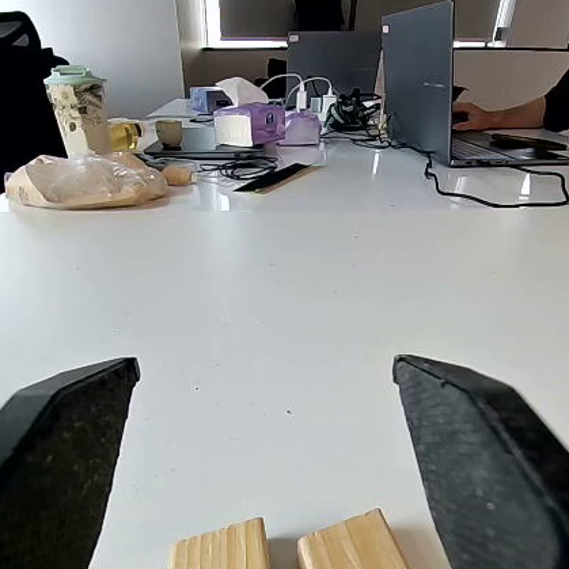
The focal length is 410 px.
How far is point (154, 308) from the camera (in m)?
0.323
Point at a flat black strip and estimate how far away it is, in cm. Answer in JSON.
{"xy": [274, 175], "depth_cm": 66.1}
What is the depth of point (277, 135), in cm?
80.9
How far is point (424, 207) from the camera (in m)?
0.532
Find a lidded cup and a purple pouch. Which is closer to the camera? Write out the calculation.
Lidded cup: pixel (78, 103), depth ≈ 61.6 cm
Purple pouch: pixel (285, 124), depth ≈ 87.0 cm
Compare the depths: 61.6 < 87.0
Answer: lidded cup
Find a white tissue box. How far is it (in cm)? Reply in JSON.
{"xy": [242, 126], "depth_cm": 75.9}
